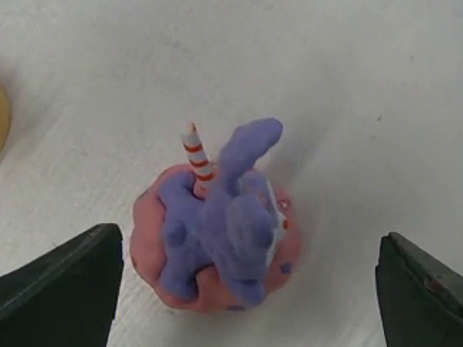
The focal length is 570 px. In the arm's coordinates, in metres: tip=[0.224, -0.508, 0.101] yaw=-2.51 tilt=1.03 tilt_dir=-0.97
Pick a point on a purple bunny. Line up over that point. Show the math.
Purple bunny: at (229, 229)
Spot straight below the gripper: (246, 245)
Offset right in the picture ≈ -0.006 m
Offset up in the picture ≈ 0.005 m
Picture right, in the arm's axes = (cos(yaw), sin(yaw)) = (cos(-2.51), sin(-2.51)) = (-0.807, -0.590)
Picture up, in the arm's axes = (-sin(yaw), cos(yaw)) = (0.590, -0.807)
Move = offset right × picture right + offset up × picture up = -0.006 × (-0.807, -0.590) + 0.005 × (0.590, -0.807) = (0.008, 0.000) m
Goal = tip + move = (0.224, -0.508) + (0.008, 0.000) = (0.232, -0.508) m
Distance to move = √(0.008² + 0.000²) = 0.008 m
Lined up before moving (within 0.02 m)? 0.008 < 0.02, so yes
